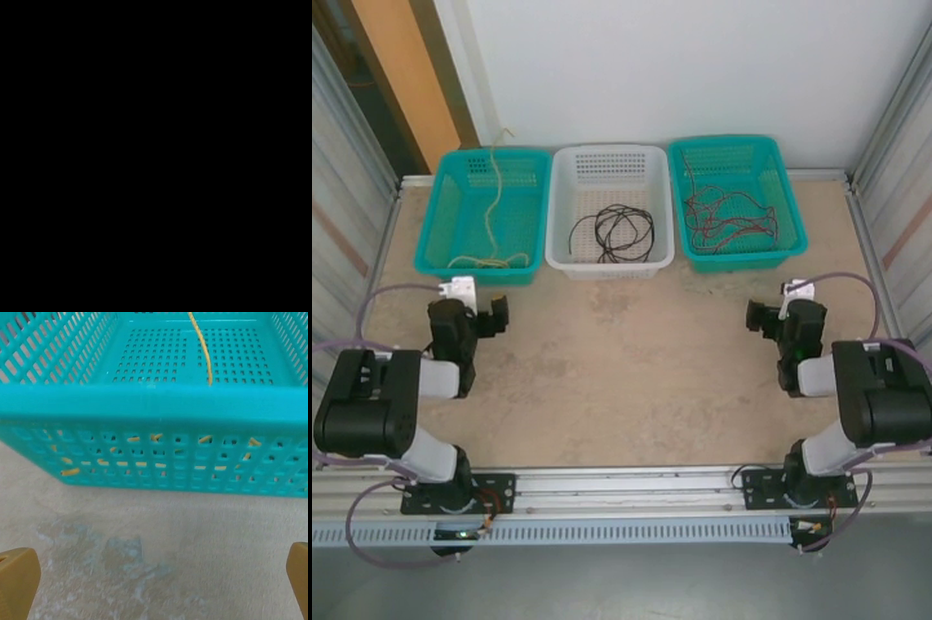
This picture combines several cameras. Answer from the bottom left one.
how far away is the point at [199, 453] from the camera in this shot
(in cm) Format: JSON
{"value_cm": 11.9}
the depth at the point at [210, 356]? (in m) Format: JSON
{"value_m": 0.288}
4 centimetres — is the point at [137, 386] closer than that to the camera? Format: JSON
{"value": false}
